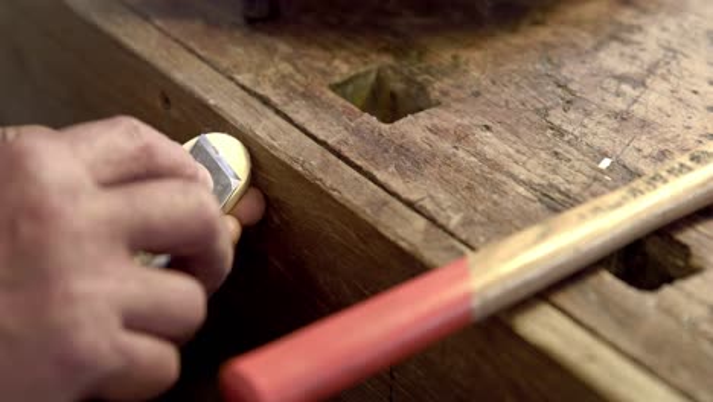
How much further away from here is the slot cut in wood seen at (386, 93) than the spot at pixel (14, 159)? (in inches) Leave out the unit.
6.3

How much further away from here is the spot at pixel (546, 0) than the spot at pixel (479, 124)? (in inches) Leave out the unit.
3.4

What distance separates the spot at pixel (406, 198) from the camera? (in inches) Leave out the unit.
16.7

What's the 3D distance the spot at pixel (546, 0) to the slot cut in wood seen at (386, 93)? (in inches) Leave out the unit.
3.7

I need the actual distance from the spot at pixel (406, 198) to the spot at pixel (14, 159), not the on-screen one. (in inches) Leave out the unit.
5.3

